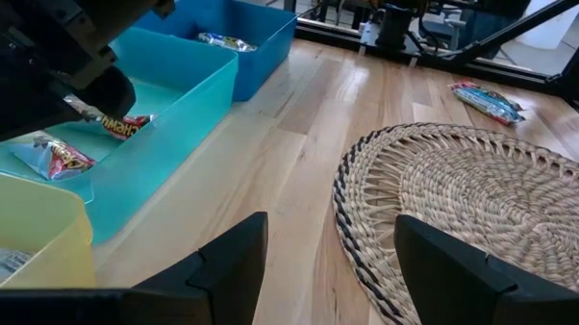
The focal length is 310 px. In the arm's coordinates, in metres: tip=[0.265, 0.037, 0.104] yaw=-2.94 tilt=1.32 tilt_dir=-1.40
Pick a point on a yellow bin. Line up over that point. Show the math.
Yellow bin: at (45, 230)
Spot straight below the gripper: below the picture
Offset right in the picture ~ -0.152 m
Offset up in the picture ~ 0.045 m
Picture right, in the arm's axes = (cos(yaw), sin(yaw)) = (cos(-2.94), sin(-2.94)) = (-0.980, -0.200)
Picture up, in the arm's axes = (-sin(yaw), cos(yaw)) = (0.200, -0.980)
Move = offset right * picture right + offset up * picture up = -0.152 * (-0.980, -0.200) + 0.045 * (0.200, -0.980) = (0.158, -0.014) m
Goal = tip + move = (0.265, 0.037) + (0.158, -0.014) = (0.423, 0.023) m
Length of the move = sqrt(0.158**2 + (-0.014)**2) = 0.159 m
Lined up before moving (within 0.02 m)? 0.159 >= 0.02, so no
